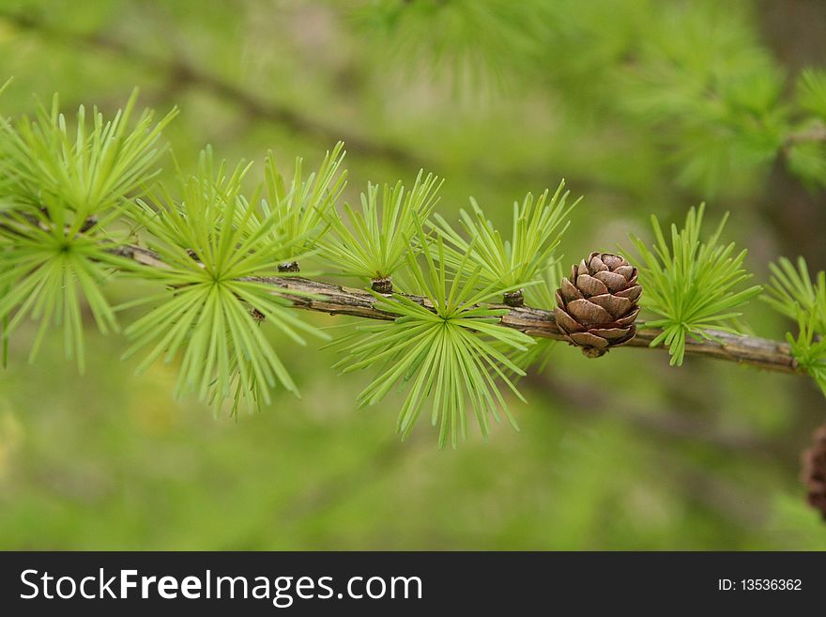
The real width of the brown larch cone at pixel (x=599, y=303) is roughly 0.8 inches.
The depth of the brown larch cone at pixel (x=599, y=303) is 9.2 inches.
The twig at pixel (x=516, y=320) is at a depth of 9.6 inches.
